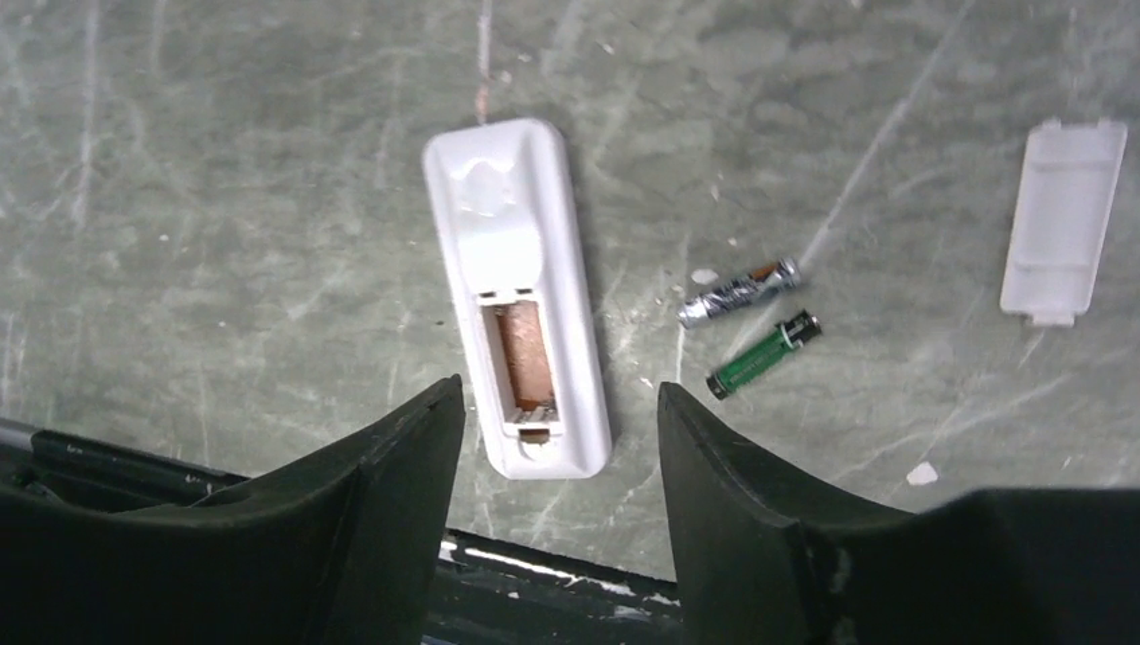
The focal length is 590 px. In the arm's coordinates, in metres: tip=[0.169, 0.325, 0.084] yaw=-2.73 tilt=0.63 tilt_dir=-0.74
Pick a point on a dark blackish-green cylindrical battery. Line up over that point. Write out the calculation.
Dark blackish-green cylindrical battery: at (797, 329)
Going straight down, the gripper lands at: (621, 313)
Error right in the image: about 0.062 m
Error up in the image: about -0.001 m
Image right, in the arm's axes = (cos(yaw), sin(yaw)) = (cos(-2.73), sin(-2.73)) = (-0.916, -0.400)
Image up, in the arm's axes = (-sin(yaw), cos(yaw)) = (0.400, -0.916)
Move = error right * image right + error up * image up = 0.062 * (-0.916, -0.400) + (-0.001) * (0.400, -0.916) = (-0.057, -0.024) m
New position = tip + move = (0.169, 0.325) + (-0.057, -0.024) = (0.112, 0.301) m
Length of the move = sqrt((-0.057)^2 + (-0.024)^2) = 0.062 m
Lined up already (within 0.02 m)? 0.062 >= 0.02, so no
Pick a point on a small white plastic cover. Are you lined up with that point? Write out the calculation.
Small white plastic cover: at (1074, 153)
Going straight down, the gripper lands at: (621, 313)
Error right in the image: about 0.132 m
Error up in the image: about 0.058 m
Image right, in the arm's axes = (cos(yaw), sin(yaw)) = (cos(-2.73), sin(-2.73)) = (-0.916, -0.400)
Image up, in the arm's axes = (-sin(yaw), cos(yaw)) = (0.400, -0.916)
Move = error right * image right + error up * image up = 0.132 * (-0.916, -0.400) + 0.058 * (0.400, -0.916) = (-0.098, -0.106) m
New position = tip + move = (0.169, 0.325) + (-0.098, -0.106) = (0.071, 0.219) m
Length of the move = sqrt((-0.098)^2 + (-0.106)^2) = 0.144 m
Lined up (within 0.02 m)? 0.144 >= 0.02, so no
